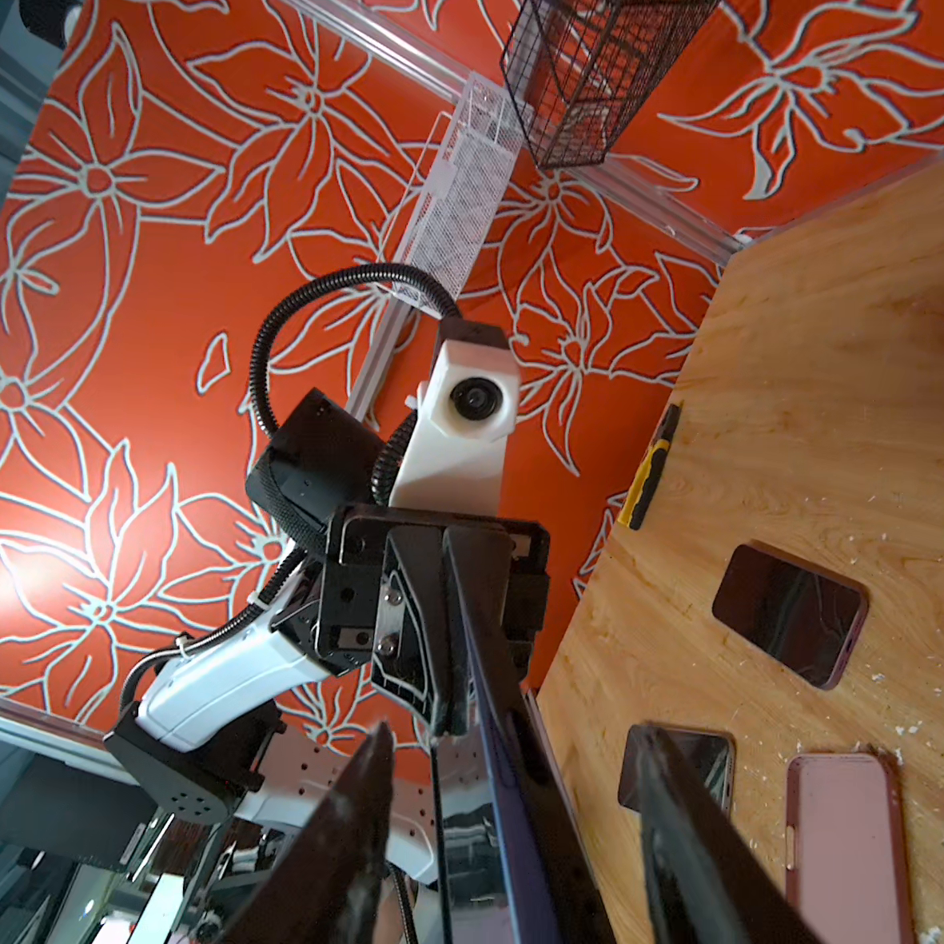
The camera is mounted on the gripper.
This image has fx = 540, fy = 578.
### In a horizontally flipped, selfie-style version of this photo, is the pink case at (849, 892) on the left or right?
left

### If a pan meant to centre the pink case at (849, 892) went the wrong way, which edge of the view would the pink case at (849, 892) drift toward, left or right?
right

